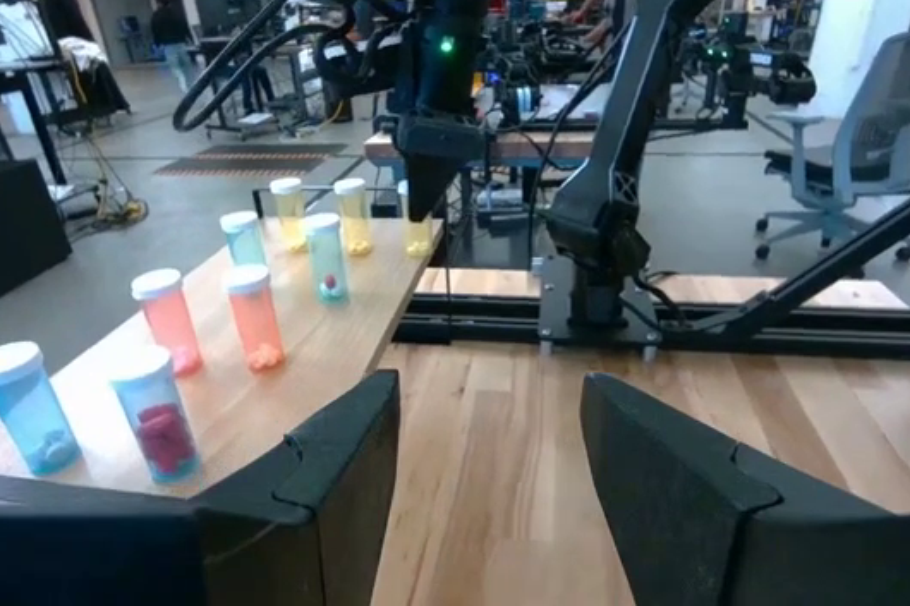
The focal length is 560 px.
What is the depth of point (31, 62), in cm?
354.8
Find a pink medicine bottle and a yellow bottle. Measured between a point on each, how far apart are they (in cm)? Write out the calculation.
Pink medicine bottle: pixel (158, 285), depth ≈ 30.9 cm
Yellow bottle: pixel (349, 187), depth ≈ 47.7 cm
Gap across the image ≈ 11.7 cm
Depth gap = 47.7 - 30.9 = 16.8 cm
Straight-line distance = √(gap across the image² + depth gap²) = √(11.7² + 16.8²) = 20.5 cm
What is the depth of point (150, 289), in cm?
30.9
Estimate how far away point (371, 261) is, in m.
0.471
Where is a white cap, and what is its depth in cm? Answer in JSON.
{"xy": [9, 363], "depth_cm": 24.6}
